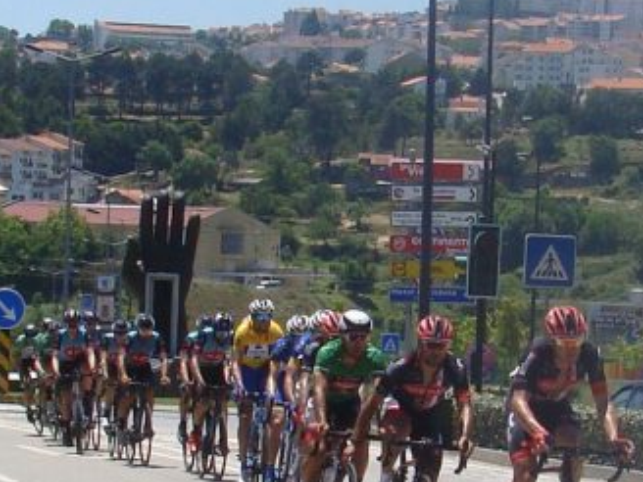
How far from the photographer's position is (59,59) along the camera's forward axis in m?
58.1

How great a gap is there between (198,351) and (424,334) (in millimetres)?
10198

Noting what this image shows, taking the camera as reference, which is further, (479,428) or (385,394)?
(479,428)

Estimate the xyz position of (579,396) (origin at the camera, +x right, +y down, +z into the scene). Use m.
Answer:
(5.40, 3.26, 46.42)

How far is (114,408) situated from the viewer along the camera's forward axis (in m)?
27.6

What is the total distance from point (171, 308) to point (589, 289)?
94.9 feet

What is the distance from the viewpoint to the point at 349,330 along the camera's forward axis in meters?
14.6

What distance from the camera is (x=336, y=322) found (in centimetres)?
1678

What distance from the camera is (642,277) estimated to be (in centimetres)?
7766

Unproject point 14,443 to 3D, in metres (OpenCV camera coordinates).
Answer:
(-4.27, 2.82, 31.04)

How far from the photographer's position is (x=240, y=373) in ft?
67.8

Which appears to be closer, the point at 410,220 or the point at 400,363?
the point at 400,363

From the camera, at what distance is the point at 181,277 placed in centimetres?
5784

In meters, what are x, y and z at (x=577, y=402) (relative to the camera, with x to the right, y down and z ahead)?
(4.46, 2.82, 38.65)

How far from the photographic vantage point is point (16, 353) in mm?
35753

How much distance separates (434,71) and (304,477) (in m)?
23.0

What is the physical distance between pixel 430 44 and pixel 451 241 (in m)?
4.24

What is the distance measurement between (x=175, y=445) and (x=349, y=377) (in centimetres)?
1820

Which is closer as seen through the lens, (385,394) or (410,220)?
(385,394)

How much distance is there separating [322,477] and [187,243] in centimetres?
4748

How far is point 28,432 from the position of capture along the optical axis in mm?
35660
